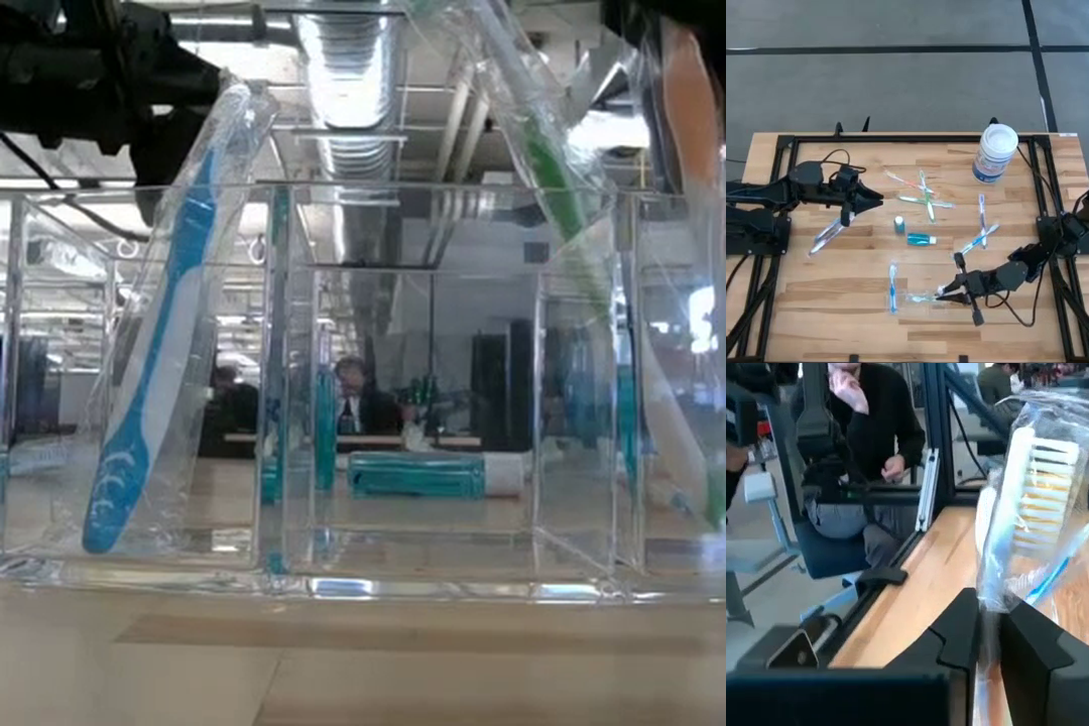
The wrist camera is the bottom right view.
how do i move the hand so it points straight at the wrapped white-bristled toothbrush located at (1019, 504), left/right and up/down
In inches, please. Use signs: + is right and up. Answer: +0.3, +1.4
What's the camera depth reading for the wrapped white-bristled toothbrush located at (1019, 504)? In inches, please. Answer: 3.5
